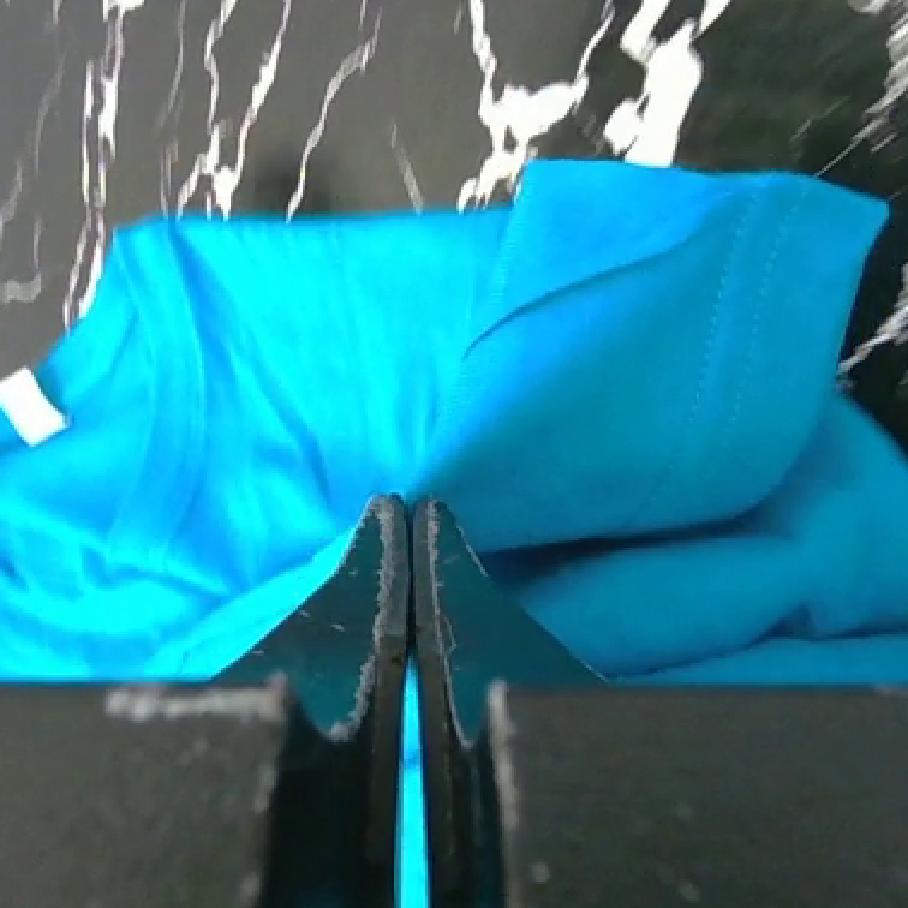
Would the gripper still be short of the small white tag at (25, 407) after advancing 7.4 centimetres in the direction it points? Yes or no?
Yes.
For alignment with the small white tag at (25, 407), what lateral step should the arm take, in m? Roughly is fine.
left by 0.15
